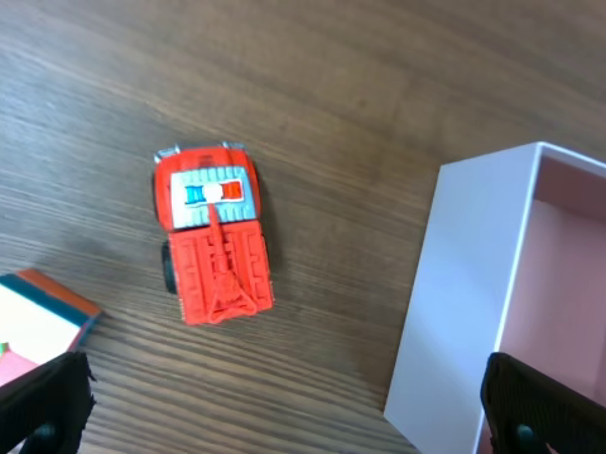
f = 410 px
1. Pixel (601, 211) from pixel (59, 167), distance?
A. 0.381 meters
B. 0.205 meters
A
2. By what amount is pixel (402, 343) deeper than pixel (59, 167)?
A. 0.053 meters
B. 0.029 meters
A
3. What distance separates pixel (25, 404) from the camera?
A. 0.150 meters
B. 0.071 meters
B
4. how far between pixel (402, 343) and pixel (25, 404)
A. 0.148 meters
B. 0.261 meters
B
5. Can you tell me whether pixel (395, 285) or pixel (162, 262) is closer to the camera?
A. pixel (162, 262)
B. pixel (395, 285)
A
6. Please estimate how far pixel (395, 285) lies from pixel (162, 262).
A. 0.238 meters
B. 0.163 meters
B
